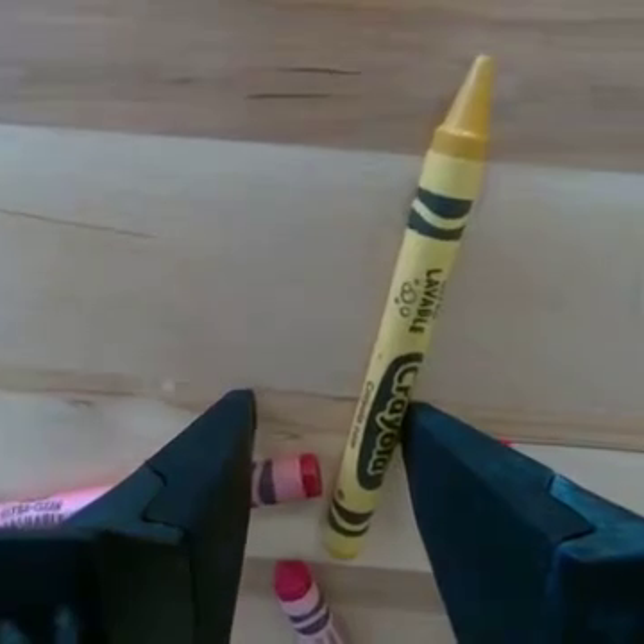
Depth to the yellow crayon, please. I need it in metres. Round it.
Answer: 0.09 m
